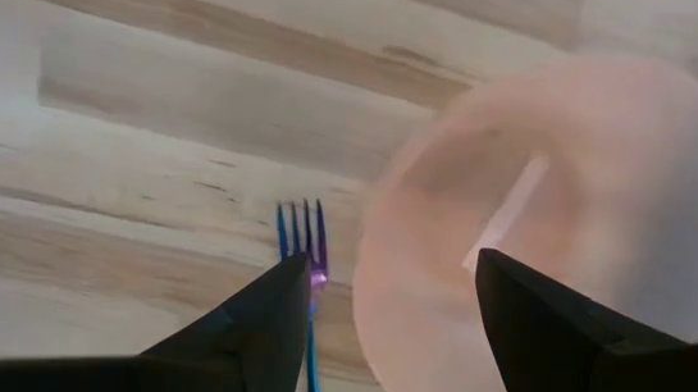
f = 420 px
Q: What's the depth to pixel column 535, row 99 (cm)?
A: 21.3cm
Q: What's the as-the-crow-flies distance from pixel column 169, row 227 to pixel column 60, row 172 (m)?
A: 0.055m
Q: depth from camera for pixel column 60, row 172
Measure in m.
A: 0.196m
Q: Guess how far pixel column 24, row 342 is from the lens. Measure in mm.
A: 220mm
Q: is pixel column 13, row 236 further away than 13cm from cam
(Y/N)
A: Y
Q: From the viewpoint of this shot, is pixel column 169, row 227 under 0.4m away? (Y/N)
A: Y
